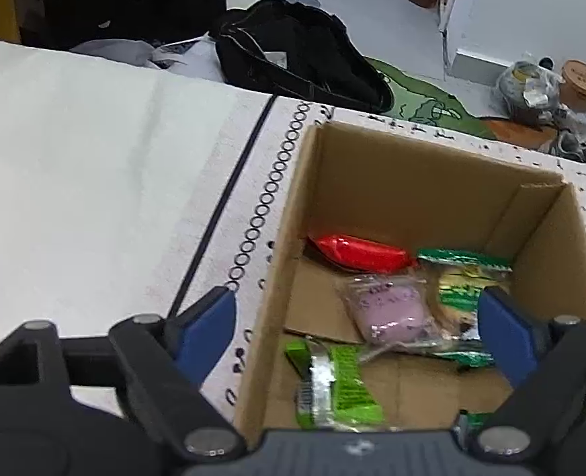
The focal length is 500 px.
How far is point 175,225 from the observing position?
34.2 centimetres

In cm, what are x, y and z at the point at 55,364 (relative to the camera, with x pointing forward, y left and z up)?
(8.3, 4.4, -2.4)

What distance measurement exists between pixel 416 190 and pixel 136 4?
1.13 metres

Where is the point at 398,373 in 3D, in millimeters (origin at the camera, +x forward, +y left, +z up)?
(279, -59, -79)

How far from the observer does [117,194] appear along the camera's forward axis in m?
0.35

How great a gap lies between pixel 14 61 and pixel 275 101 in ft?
0.93

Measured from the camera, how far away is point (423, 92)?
1.25 m

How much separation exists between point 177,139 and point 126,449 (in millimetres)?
355

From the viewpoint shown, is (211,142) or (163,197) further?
(211,142)

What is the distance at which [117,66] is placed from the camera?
44.5cm

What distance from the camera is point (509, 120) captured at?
1199mm

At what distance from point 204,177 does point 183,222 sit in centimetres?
4.6

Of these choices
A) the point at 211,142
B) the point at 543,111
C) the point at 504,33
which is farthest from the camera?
the point at 504,33

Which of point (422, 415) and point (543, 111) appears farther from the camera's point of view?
point (543, 111)

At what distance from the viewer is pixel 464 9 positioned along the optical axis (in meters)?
1.26

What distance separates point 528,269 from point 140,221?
0.26m

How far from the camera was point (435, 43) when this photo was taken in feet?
4.68

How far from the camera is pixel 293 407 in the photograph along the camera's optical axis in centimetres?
26.6

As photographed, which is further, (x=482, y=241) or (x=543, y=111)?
(x=543, y=111)

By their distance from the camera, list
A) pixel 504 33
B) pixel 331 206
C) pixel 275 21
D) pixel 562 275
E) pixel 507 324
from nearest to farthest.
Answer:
pixel 507 324 → pixel 562 275 → pixel 331 206 → pixel 275 21 → pixel 504 33

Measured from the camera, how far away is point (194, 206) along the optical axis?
354 mm

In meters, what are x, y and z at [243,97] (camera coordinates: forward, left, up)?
(0.428, 0.045, 0.122)

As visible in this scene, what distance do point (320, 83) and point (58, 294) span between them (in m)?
0.80
